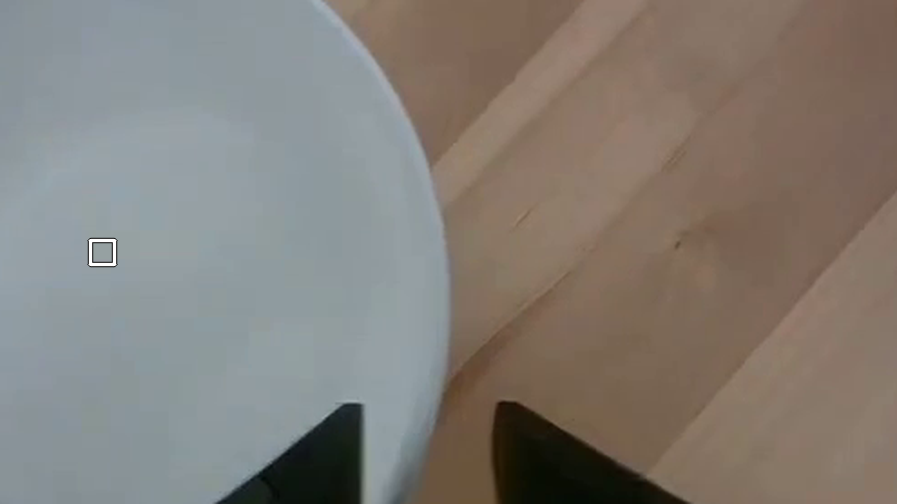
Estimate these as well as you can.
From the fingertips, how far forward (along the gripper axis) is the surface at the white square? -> 6.5 centimetres
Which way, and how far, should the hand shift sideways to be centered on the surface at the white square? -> Left by 8.7 centimetres
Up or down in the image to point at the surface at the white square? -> Up
